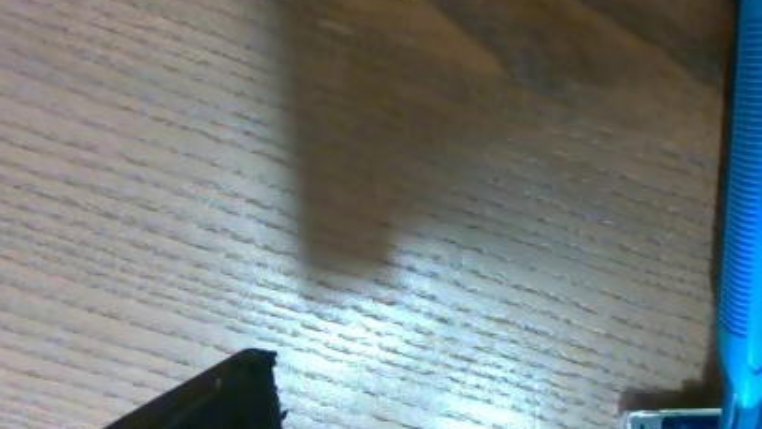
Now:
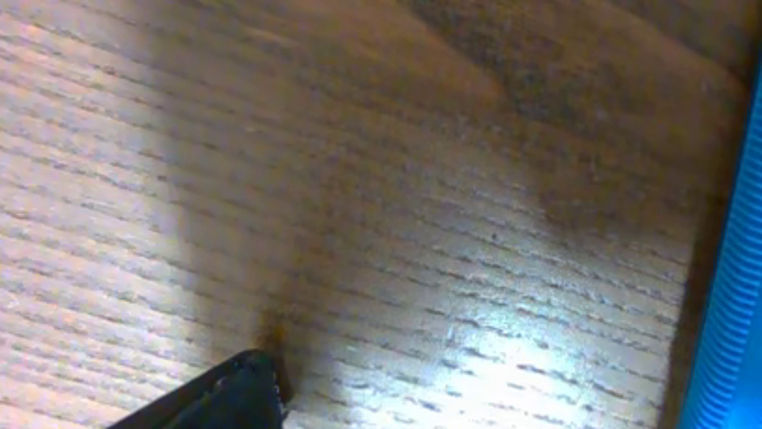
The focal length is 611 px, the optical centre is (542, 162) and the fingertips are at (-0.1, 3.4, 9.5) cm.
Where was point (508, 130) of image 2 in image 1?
[507, 97]
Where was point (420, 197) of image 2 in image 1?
[440, 149]
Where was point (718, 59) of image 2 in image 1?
[660, 46]
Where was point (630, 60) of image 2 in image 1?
[595, 46]
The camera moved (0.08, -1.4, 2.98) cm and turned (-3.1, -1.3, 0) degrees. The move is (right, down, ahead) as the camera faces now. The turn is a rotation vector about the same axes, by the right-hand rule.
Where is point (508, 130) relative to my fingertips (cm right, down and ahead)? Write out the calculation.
Match in image 1: (507, 97)
Lens distortion: small
Without the rotation = (507, 97) rotated by (3.1, 1.3, 0) degrees = (521, 63)
Shift in y = 63 - 130 = -67 px
Pixels from centre = 63 - 162 = -99 px
Depth = (focal length * move down - pixels from centre * move ahead) / shift = (611 * (-1.4) - (-99) * 2.98) / (-67) = (-855.4 - (-295.02)) / (-67) = -560.38 / (-67) = 8.4 cm
Right of the camera = (x - centre x) * depth / focal length = (508 - 542) * 8.4 / 611 = -0.5 cm
Down from the camera = (y - centre y) * depth / focal length = (130 - 162) * 8.4 / 611 = -0.4 cm
From the fingertips = (right, down, depth) - fingertips = (-0.5, -0.4, 8.4) - (-0.1, 3.4, 9.5) = (-0.4, -3.8, -1.1) cm
Is that point where the fingertips would close? no
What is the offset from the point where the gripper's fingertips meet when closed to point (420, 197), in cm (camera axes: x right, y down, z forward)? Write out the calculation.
Match in image 1: (440, 149)
Lens distortion: small
Without the rotation = (440, 149) rotated by (3.1, 1.3, 0) degrees = (454, 116)
Shift in y = 116 - 197 = -81 px
Pixels from centre = 116 - 162 = -46 px
Depth = (focal length * move down - pixels from centre * move ahead) / shift = (611 * (-1.4) - (-46) * 2.98) / (-81) = (-855.4 - (-137.08)) / (-81) = -718.32 / (-81) = 8.9 cm
Right of the camera = (x - centre x) * depth / focal length = (420 - 542) * 8.9 / 611 = -1.8 cm
Down from the camera = (y - centre y) * depth / focal length = (197 - 162) * 8.9 / 611 = 0.5 cm
From the fingertips = (right, down, depth) - fingertips = (-1.8, 0.5, 8.9) - (-0.1, 3.4, 9.5) = (-1.7, -2.9, -0.6) cm
Is that point where the fingertips would close? no
